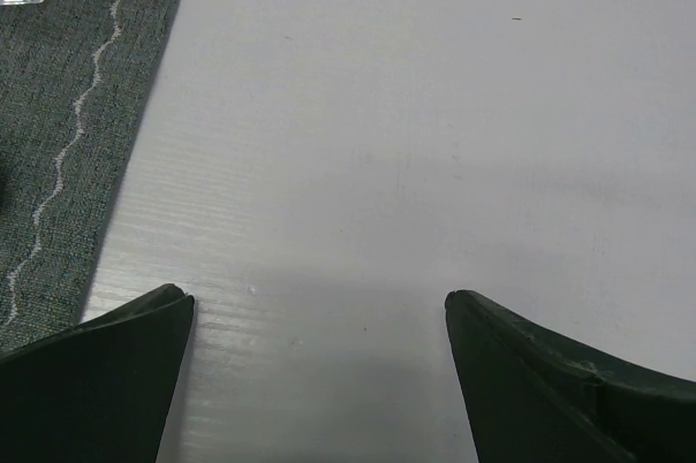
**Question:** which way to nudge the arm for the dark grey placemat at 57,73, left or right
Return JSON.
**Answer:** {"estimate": "left"}

